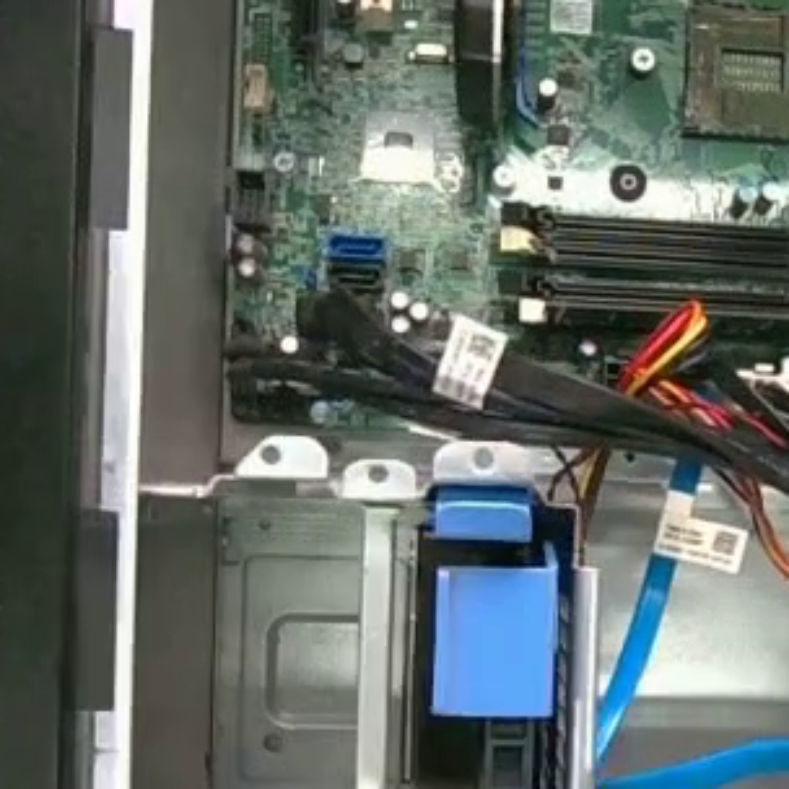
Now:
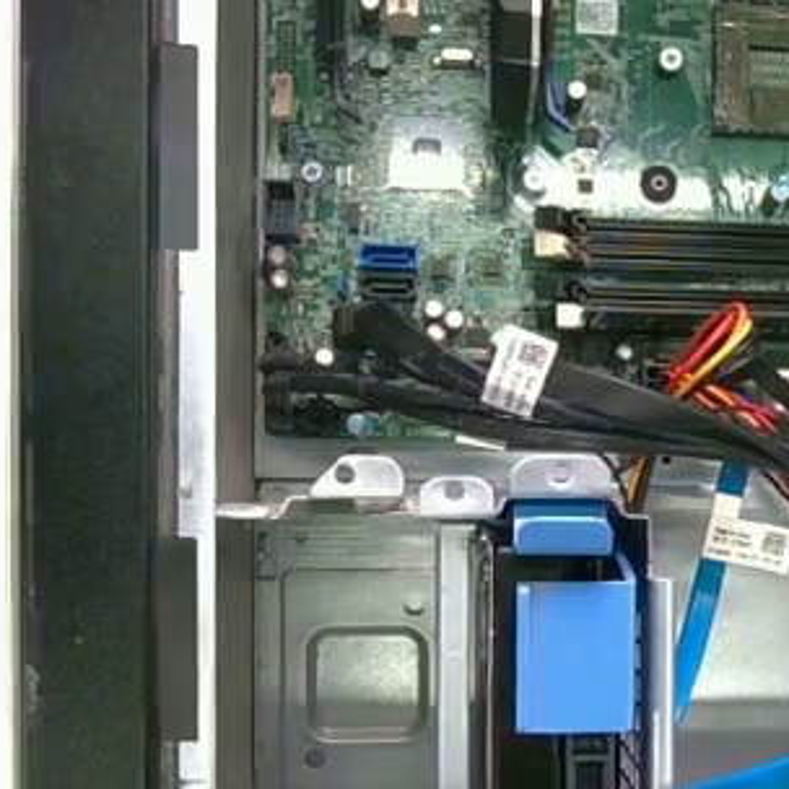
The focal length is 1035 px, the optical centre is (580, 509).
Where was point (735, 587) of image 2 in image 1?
[693, 585]
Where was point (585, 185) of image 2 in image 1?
[554, 182]
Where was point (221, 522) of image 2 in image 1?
[148, 498]
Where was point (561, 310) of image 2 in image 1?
[524, 304]
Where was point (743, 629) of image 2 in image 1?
[703, 628]
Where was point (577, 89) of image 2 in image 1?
[548, 87]
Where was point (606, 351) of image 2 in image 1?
[571, 347]
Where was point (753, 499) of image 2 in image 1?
[715, 498]
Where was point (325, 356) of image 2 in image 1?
[290, 344]
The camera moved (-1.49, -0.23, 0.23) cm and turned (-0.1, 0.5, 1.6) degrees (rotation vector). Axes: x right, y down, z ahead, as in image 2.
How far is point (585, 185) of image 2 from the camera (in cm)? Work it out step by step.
In image 1: (554, 182)
Lens distortion: small
Corrected for the turn = (554, 182) rotated by (0.1, -0.5, -1.6) degrees = (536, 181)
Parallax in x = 536 - 585 = -49 px
Pixels from centre = 536 - 580 = -44 px
Depth = (focal length * move right - pixels from centre * move ahead) / parallax = (1035 * (-1.49) - (-44) * 0.23) / (-49) = (-1542.15 - (-10.12)) / (-49) = -1532.03 / (-49) = 31.3 cm
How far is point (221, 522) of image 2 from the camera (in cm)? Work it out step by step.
In image 1: (148, 498)
Lens distortion: small
Corrected for the turn = (148, 498) rotated by (0.1, -0.5, -1.6) degrees = (137, 508)
Parallax in x = 137 - 221 = -84 px
Pixels from centre = 137 - 580 = -443 px
Depth = (focal length * move right - pixels from centre * move ahead) / parallax = (1035 * (-1.49) - (-443) * 0.23) / (-84) = (-1542.15 - (-101.89)) / (-84) = -1440.26 / (-84) = 17.1 cm
